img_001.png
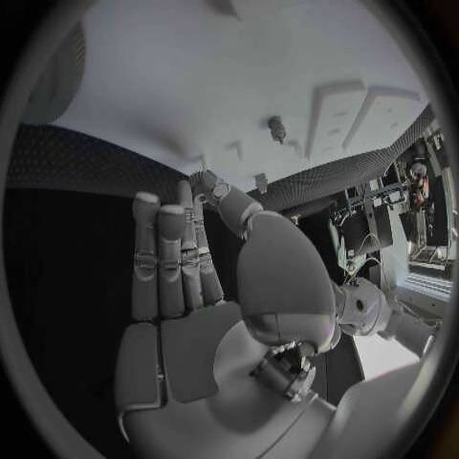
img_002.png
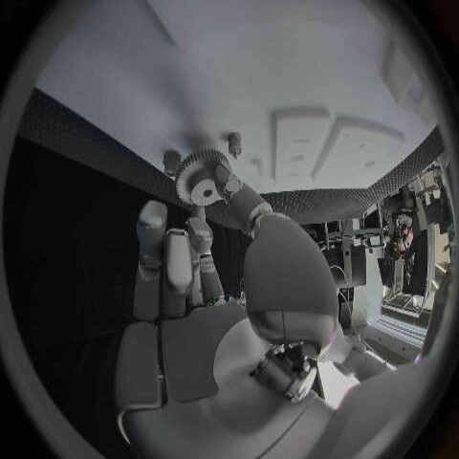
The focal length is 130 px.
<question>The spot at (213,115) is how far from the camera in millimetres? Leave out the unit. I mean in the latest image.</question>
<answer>97</answer>
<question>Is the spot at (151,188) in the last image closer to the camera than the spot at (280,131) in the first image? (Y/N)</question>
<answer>N.</answer>
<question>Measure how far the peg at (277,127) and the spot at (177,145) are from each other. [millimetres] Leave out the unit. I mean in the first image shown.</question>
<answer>95</answer>
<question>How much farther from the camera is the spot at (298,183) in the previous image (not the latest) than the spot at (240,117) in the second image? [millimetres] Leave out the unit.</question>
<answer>193</answer>
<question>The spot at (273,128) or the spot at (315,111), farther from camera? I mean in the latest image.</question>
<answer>spot at (273,128)</answer>
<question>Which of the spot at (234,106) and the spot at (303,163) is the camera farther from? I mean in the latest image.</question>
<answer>spot at (303,163)</answer>
